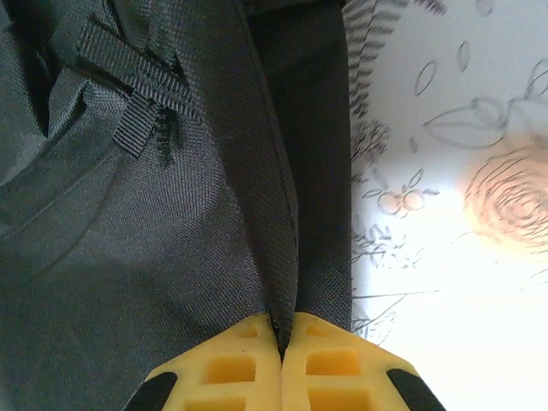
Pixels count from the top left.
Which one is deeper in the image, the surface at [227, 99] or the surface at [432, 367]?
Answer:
the surface at [432, 367]
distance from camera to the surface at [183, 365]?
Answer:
65 mm
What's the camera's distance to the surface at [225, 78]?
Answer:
76 mm
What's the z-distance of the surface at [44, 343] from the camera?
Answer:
194 mm
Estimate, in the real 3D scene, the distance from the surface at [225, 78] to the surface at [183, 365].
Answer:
62 mm
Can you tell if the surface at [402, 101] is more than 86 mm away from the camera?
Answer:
yes
